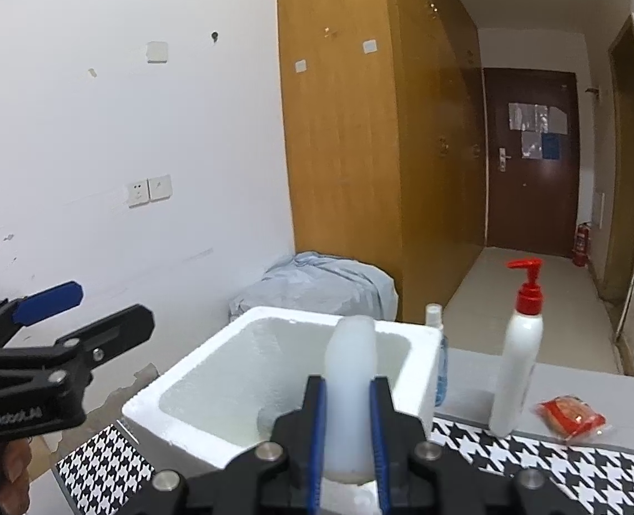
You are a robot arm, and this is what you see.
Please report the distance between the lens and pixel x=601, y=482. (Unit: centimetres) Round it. ~19 cm
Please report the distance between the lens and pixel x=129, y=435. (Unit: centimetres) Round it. ~36 cm
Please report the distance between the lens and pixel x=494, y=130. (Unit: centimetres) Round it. ~313 cm
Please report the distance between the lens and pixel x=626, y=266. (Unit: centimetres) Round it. ~177 cm
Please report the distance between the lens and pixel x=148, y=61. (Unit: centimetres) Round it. ~98 cm
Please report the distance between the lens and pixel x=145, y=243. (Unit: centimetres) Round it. ~110 cm
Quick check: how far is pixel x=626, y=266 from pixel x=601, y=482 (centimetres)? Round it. ~258 cm
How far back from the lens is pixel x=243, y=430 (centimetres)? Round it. ~27 cm
